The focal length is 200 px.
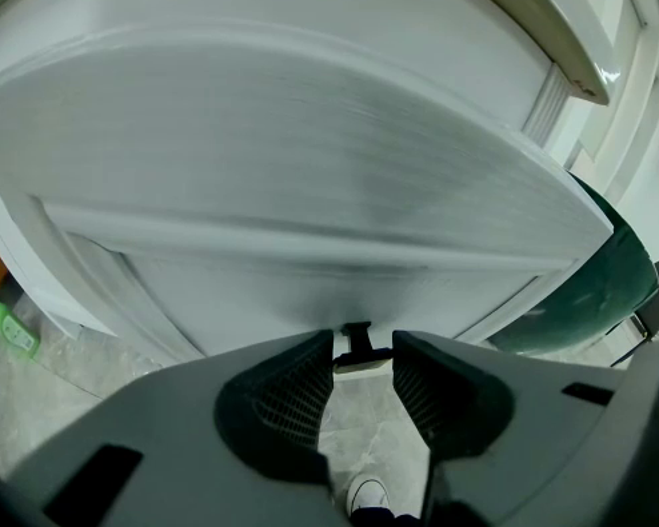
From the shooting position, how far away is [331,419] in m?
0.481

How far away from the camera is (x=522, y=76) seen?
0.072 meters

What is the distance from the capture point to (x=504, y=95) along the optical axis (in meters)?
0.088

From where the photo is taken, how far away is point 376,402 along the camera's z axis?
20.50 inches

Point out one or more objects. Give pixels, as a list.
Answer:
- small dark handle [356, 334]

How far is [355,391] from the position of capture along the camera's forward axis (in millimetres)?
542

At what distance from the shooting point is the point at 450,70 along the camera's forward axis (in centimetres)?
8.1

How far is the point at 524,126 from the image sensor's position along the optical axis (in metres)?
0.105

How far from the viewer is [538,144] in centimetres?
11.2
